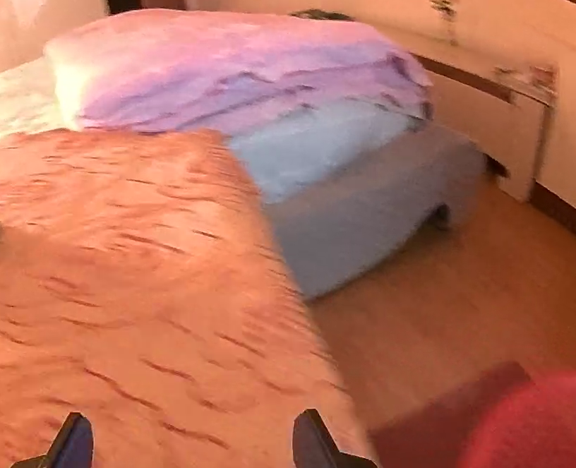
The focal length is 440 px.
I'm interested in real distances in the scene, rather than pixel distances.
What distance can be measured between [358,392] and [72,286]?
2.438 ft

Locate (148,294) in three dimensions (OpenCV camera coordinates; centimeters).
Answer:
(-7.2, 3.0, 21.6)

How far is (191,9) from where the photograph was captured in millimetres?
4054

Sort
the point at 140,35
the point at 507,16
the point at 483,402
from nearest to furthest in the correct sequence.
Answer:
1. the point at 483,402
2. the point at 140,35
3. the point at 507,16

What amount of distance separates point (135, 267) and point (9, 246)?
0.11m

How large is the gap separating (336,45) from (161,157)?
2.358 feet

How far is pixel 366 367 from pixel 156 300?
768mm

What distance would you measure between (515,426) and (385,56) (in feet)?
3.17

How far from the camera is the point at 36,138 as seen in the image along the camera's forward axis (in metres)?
0.47

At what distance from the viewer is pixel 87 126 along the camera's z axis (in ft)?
2.31

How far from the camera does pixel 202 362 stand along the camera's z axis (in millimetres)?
180

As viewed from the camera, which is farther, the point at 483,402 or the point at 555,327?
the point at 555,327

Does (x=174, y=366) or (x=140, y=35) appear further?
(x=140, y=35)

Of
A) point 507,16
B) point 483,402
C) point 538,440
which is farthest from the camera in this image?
point 507,16

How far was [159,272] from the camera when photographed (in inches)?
9.05

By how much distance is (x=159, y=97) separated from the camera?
76.0 centimetres

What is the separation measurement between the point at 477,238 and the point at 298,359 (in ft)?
4.03

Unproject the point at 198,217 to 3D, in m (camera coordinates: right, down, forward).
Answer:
(-0.057, -0.011, 0.274)

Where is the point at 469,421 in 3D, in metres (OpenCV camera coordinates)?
(0.195, 0.177, 0.389)

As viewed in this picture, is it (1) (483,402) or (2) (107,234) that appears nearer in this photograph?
(2) (107,234)

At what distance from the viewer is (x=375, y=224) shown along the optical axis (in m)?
1.03

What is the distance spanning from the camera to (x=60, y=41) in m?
1.69

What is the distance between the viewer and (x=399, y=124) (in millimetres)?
1112
